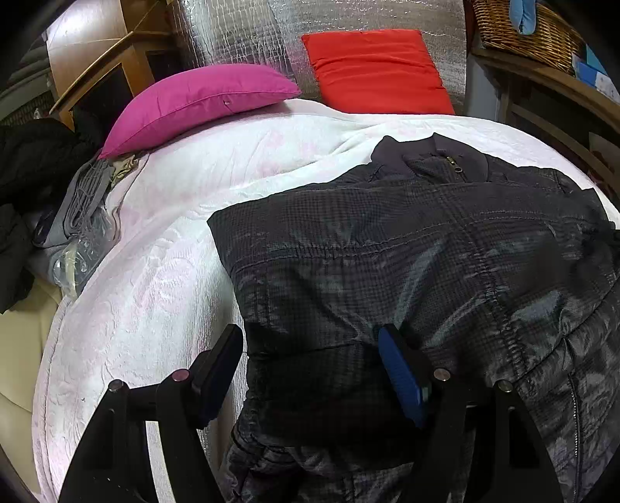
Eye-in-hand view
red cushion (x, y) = [371, 69]
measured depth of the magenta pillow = 291 mm
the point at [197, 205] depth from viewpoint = 347 mm
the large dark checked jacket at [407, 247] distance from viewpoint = 136 mm
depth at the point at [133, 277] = 254 mm
